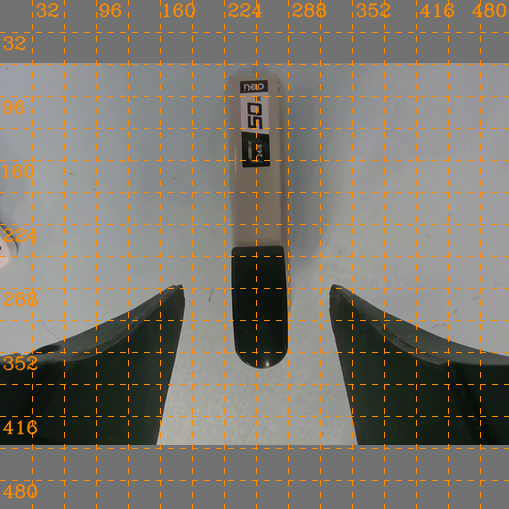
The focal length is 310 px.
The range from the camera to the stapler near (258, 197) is 0.152 meters.
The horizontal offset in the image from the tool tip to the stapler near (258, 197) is 0.004 meters to the right.
